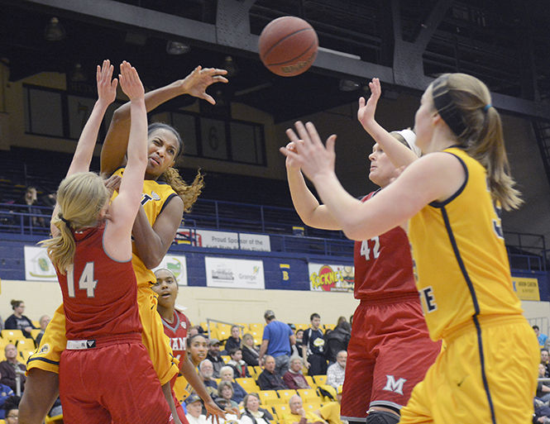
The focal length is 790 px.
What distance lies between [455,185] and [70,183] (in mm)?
1730

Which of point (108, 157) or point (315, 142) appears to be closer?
point (315, 142)

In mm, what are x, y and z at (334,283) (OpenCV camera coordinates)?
(1493, 1784, 19844)

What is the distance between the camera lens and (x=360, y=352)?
4004mm

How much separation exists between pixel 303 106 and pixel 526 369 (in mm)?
23554

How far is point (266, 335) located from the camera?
1372 centimetres

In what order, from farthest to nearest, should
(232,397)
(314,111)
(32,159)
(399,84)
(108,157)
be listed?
(314,111), (32,159), (399,84), (232,397), (108,157)

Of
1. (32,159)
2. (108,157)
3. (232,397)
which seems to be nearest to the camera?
(108,157)

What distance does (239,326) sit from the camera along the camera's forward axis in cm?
1630

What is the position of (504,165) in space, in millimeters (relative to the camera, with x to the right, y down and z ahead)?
(804, -162, 2768)

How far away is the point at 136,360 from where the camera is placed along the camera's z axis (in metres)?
3.45

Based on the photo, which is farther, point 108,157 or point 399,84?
point 399,84

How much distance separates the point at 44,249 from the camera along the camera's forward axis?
48.9ft

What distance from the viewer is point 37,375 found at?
3.64 meters

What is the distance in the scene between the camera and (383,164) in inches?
158

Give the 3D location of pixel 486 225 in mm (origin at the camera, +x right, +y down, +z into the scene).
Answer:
(688, 43, 2570)

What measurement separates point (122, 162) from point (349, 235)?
196cm

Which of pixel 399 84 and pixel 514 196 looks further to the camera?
pixel 399 84

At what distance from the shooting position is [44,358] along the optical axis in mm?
3623

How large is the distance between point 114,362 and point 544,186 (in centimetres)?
2231

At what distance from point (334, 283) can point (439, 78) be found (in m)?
17.3

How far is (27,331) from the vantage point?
12719mm

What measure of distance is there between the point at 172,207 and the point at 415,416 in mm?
1954
